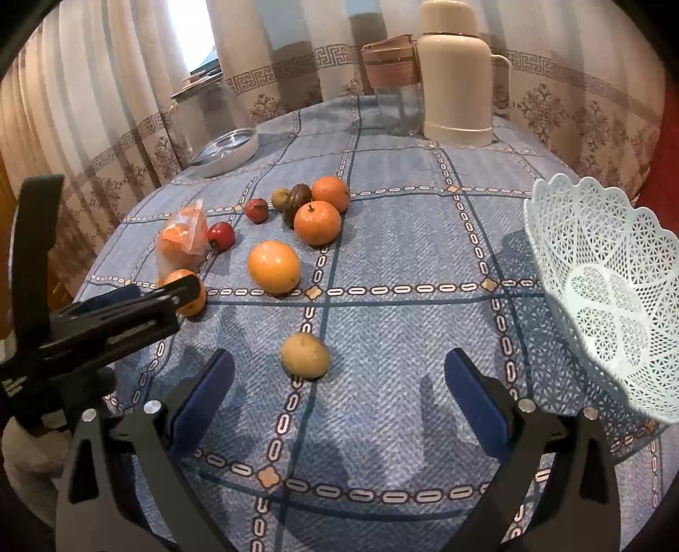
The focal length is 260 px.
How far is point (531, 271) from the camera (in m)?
0.160
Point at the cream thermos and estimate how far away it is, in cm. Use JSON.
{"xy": [456, 77], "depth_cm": 25.9}
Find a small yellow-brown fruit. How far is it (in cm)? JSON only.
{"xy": [306, 355], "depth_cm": 13.7}
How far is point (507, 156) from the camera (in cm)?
28.2
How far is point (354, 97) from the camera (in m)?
0.441
